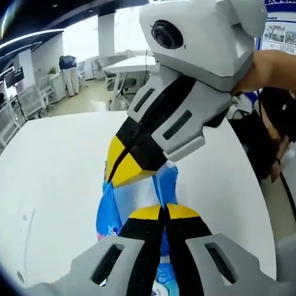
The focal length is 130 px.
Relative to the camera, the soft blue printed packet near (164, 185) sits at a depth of 13cm.
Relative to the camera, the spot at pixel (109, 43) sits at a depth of 326cm.
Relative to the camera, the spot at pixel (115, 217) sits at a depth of 11cm.
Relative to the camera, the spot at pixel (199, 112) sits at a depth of 8cm.
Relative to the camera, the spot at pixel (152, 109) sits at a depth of 11cm.
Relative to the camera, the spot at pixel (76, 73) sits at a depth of 283cm.
